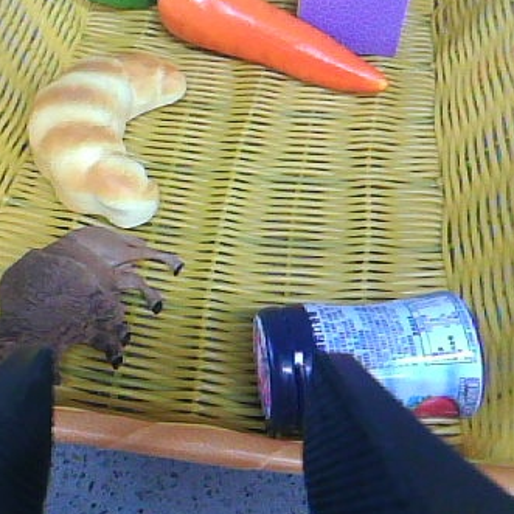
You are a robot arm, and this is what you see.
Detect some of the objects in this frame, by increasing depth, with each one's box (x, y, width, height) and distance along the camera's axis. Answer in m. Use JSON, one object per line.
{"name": "blue and white can", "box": [253, 292, 233, 144], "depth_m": 0.280}
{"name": "croissant", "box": [28, 53, 158, 175], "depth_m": 0.366}

